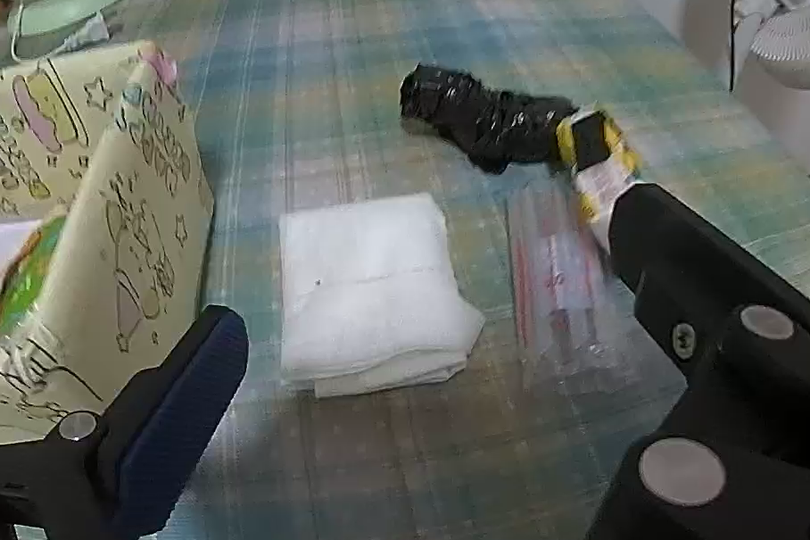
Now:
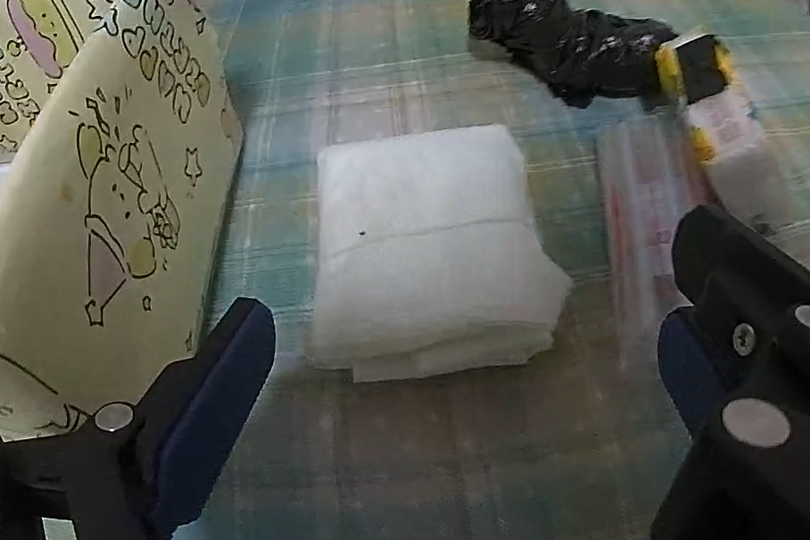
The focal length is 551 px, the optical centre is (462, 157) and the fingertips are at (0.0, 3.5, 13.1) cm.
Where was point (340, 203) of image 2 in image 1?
[299, 259]
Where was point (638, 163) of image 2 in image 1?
[539, 221]
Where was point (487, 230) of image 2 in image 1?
[416, 278]
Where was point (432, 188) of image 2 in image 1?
[372, 246]
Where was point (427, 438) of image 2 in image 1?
[375, 440]
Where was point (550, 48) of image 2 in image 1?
[469, 125]
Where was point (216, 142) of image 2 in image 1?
[195, 210]
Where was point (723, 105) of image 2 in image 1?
[605, 172]
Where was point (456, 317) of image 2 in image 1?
[394, 346]
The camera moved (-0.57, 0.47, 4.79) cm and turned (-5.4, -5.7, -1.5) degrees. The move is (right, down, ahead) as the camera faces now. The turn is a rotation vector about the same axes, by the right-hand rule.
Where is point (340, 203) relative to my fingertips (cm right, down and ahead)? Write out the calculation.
In image 1: (299, 259)
Lens distortion: too large to triangulate
Estimated depth ≈ 17.7 cm
Right of the camera = (x - centre x) · depth / focal length = (340 - 462) · 17.7 / 551 = -3.9 cm
Down from the camera = (y - centre y) · depth / focal length = (203 - 157) · 17.7 / 551 = 1.5 cm
Offset = (right, down, depth) - fingertips = (-3.9, 1.5, 17.7) - (0.0, 3.5, 13.1) = (-3.9, -2.0, 4.6) cm
Between the fingers? no
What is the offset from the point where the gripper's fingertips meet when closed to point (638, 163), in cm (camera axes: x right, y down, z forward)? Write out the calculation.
In image 1: (539, 221)
Lens distortion: too large to triangulate
Estimated depth ≈ 19.2 cm
Right of the camera ≈ 6.3 cm
Down from the camera ≈ 0.2 cm
Offset = (right, down, depth) - fingertips = (6.3, 0.2, 19.2) - (0.0, 3.5, 13.1) = (6.3, -3.3, 6.1) cm
Between the fingers? no
